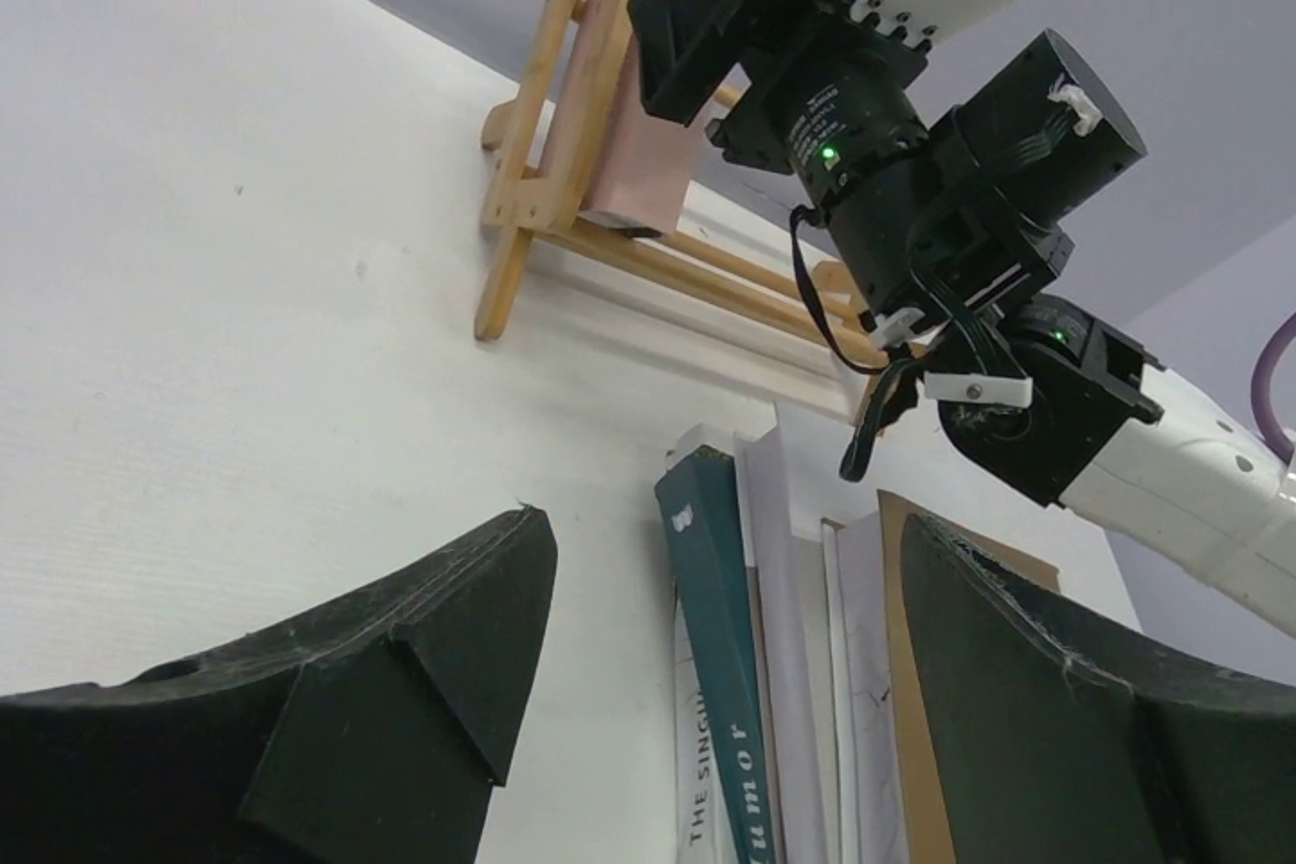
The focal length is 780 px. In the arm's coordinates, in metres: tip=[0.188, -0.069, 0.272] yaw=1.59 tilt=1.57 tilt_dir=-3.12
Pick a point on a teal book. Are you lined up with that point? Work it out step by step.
Teal book: at (697, 486)
Spot straight below the gripper: (351, 807)
Error right in the picture ≈ 0.112 m
Error up in the picture ≈ 0.170 m
Picture right, in the arm's axes = (cos(yaw), sin(yaw)) = (cos(1.59), sin(1.59)) = (-0.019, 1.000)
Picture up, in the arm's axes = (-sin(yaw), cos(yaw)) = (-1.000, -0.019)
Move = error right * picture right + error up * picture up = 0.112 * (-0.019, 1.000) + 0.170 * (-1.000, -0.019) = (-0.172, 0.109) m
New position = tip + move = (0.188, -0.069) + (-0.172, 0.109) = (0.016, 0.040) m
Length of the move = sqrt((-0.172)^2 + 0.109^2) = 0.204 m
Lined up (within 0.02 m)? 0.204 >= 0.02, so no
